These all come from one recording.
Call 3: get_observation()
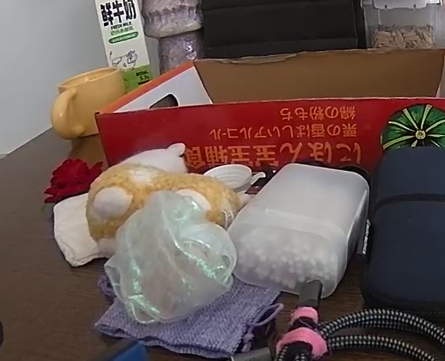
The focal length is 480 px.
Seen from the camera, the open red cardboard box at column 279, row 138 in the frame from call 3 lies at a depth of 389 millimeters.
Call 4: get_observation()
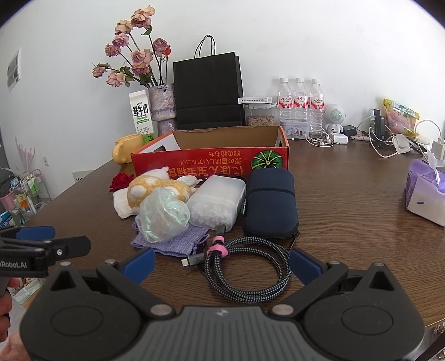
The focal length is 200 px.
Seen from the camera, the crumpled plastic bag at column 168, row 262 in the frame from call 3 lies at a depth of 229 millimeters.
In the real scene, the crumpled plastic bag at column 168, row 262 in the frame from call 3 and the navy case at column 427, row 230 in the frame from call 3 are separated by 135 millimeters, point to point.
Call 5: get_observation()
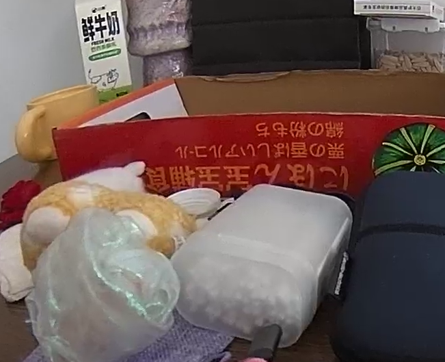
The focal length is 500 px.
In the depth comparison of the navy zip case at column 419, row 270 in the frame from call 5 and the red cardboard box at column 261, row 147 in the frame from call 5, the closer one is the navy zip case.
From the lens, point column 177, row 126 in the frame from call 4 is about 801 millimeters away.
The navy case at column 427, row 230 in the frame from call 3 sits 241 millimeters from the camera.
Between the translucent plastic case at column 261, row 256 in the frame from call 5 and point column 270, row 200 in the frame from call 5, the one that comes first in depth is the translucent plastic case at column 261, row 256 in the frame from call 5.
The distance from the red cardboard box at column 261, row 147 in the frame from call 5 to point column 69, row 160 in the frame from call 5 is 168 millimeters.
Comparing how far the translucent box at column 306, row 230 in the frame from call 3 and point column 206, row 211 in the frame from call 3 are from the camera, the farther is point column 206, row 211 in the frame from call 3.
